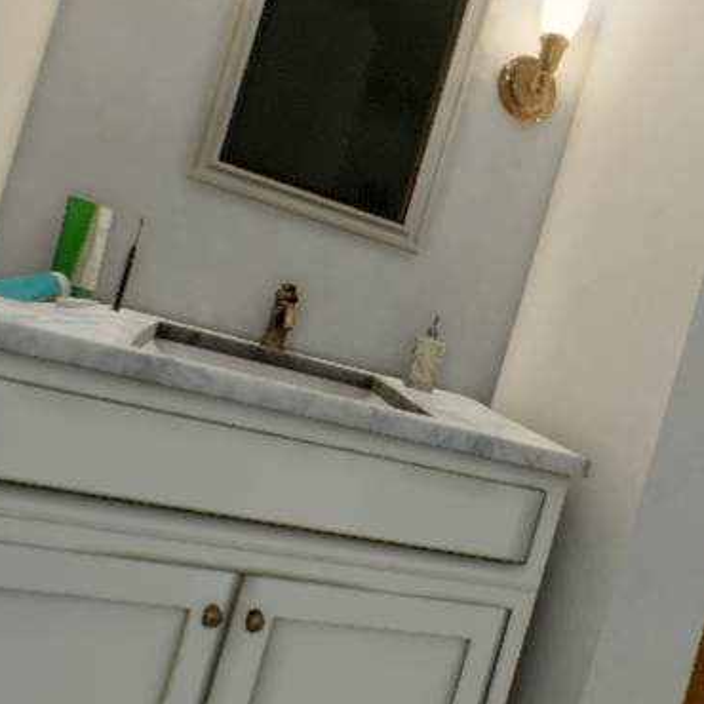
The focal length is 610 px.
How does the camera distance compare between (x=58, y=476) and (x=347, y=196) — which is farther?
(x=347, y=196)

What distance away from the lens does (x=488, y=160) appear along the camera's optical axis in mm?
1358

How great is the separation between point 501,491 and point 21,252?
97cm

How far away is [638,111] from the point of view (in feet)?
3.73

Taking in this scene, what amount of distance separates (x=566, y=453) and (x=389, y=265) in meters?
0.61

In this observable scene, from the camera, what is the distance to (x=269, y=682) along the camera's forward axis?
89 cm

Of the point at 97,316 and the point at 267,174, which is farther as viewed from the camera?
the point at 267,174

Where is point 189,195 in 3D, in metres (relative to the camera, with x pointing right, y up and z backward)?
(-0.31, 0.31, -1.25)

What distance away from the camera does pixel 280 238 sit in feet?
4.24

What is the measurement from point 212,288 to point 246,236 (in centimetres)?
13

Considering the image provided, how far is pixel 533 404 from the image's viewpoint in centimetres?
125

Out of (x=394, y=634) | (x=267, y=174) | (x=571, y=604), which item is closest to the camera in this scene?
(x=394, y=634)

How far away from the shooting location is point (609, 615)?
91 cm

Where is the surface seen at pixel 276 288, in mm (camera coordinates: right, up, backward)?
(-150, 137, -1305)

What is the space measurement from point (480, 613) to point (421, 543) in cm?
16

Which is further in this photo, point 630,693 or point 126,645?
point 630,693

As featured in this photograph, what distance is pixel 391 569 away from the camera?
90 centimetres

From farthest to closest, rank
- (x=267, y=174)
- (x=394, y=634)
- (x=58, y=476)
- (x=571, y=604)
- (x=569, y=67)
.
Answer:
(x=569, y=67), (x=267, y=174), (x=571, y=604), (x=394, y=634), (x=58, y=476)

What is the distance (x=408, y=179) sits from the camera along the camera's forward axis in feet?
4.35

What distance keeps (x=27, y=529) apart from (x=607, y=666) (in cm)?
83

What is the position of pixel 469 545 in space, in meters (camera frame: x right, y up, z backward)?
(0.18, -0.29, -0.92)

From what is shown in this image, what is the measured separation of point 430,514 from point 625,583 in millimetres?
325

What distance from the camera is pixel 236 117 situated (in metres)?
1.24
